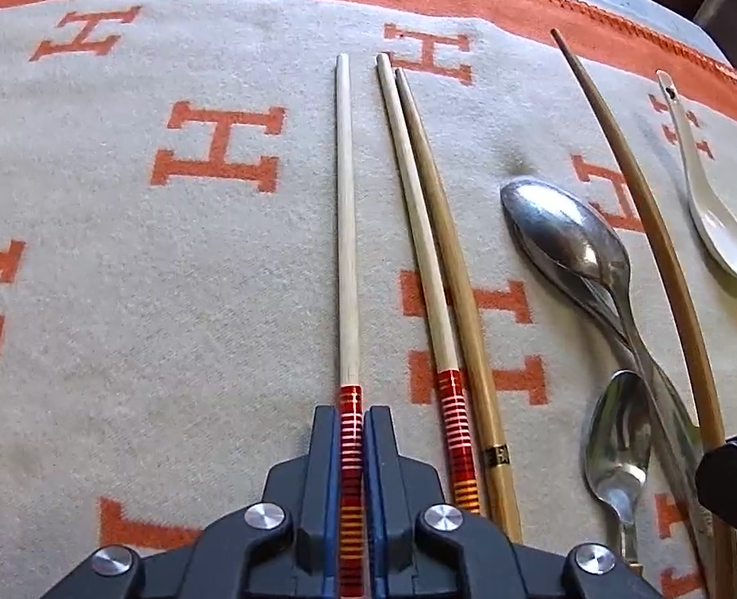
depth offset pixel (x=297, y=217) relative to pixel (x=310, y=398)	3 cm
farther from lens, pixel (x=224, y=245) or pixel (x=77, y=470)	pixel (x=224, y=245)
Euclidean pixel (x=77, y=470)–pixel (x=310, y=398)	7 cm
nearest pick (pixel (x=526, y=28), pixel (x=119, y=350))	pixel (x=119, y=350)
